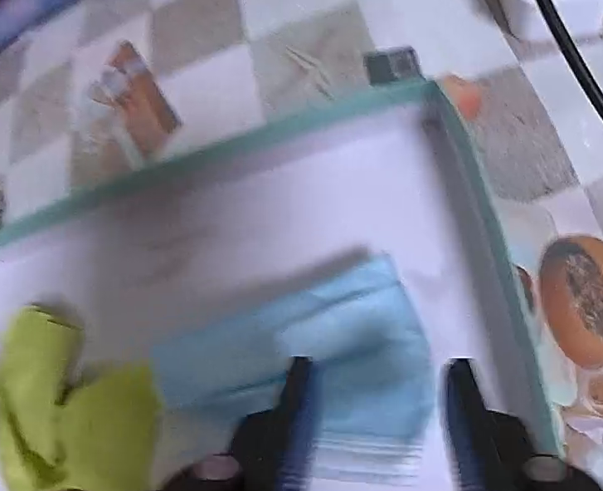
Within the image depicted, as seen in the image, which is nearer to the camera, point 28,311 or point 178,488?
point 178,488

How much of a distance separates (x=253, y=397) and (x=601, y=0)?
0.728ft

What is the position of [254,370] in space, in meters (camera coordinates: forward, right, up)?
(0.171, -0.017, -0.043)

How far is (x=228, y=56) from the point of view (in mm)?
259

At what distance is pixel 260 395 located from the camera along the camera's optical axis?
16.9 cm

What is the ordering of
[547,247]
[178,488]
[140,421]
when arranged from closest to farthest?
[178,488]
[547,247]
[140,421]

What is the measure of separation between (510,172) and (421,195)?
0.039 meters

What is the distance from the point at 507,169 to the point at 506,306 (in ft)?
0.207

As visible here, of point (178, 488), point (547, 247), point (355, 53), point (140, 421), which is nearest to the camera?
point (178, 488)

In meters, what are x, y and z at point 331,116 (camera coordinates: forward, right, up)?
(0.200, 0.011, 0.052)

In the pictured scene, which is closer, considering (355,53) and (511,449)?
(511,449)

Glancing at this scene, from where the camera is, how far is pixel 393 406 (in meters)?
0.160

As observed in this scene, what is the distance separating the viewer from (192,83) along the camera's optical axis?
0.261m

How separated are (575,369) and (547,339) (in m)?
0.016

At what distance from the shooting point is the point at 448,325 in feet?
0.594

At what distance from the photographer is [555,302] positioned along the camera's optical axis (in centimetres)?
17.3

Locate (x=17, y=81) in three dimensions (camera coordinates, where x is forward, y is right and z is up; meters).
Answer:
(0.333, -0.222, 0.121)

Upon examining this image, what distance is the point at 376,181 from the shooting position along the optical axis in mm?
207

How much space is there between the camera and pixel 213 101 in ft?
0.827

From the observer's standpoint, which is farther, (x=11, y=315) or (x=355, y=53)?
(x=11, y=315)

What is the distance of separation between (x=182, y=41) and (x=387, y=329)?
0.208 m

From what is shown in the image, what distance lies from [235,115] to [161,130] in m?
0.044

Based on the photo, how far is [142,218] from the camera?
242mm
